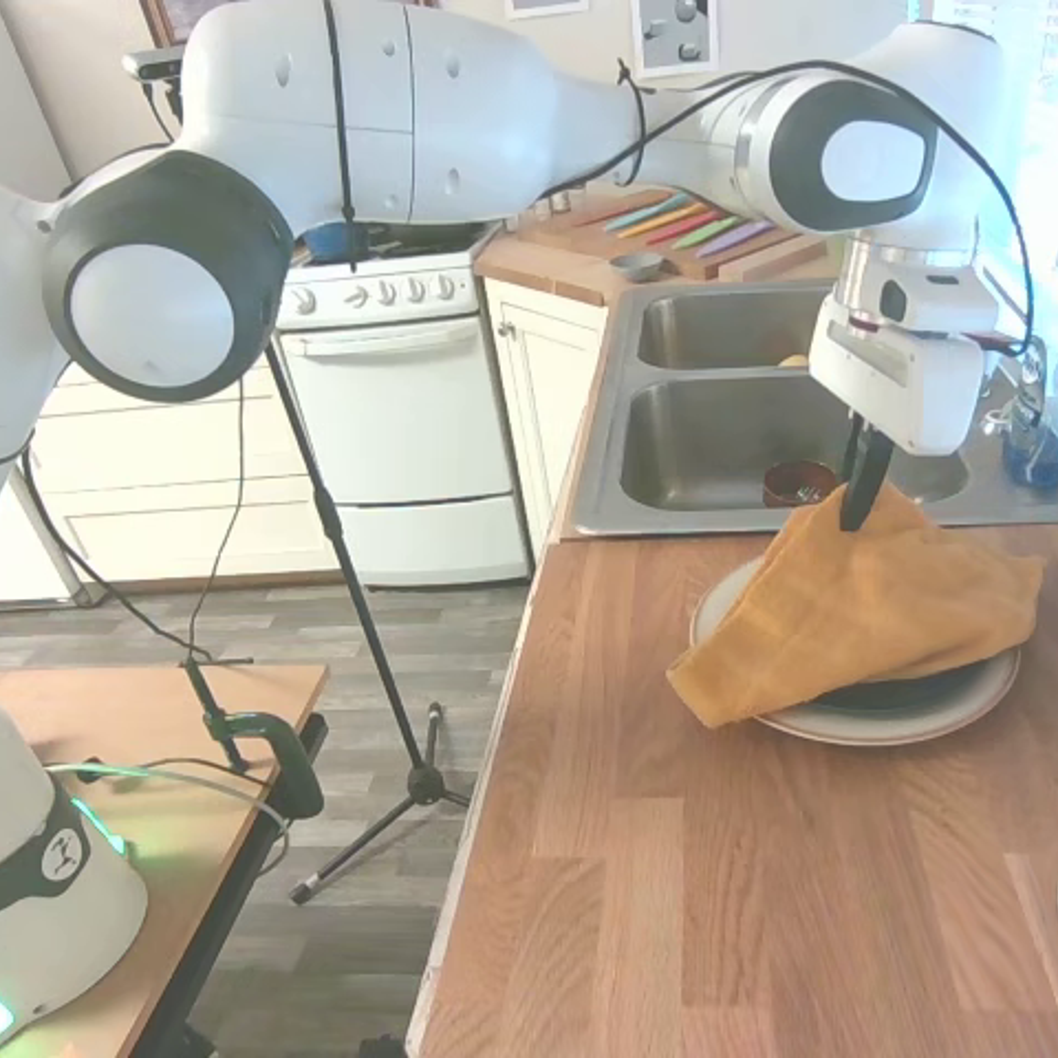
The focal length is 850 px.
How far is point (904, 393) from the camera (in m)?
0.572
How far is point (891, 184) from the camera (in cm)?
51.6
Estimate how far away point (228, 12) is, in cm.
41.0
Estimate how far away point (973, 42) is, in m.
0.515
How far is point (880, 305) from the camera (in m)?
0.570
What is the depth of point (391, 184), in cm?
44.4
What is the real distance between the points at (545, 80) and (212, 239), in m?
0.196
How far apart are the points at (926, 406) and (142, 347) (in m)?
0.448
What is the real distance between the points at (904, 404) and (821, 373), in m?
0.146
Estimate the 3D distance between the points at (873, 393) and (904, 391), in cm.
4.4
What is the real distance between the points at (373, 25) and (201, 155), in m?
0.106
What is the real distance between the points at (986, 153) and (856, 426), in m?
0.204
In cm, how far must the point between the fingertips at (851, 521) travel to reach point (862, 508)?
1.9
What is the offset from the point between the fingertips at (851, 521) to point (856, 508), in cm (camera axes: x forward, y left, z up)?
-1.7, 0.1, 1.0
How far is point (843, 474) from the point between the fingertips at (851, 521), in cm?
4.0
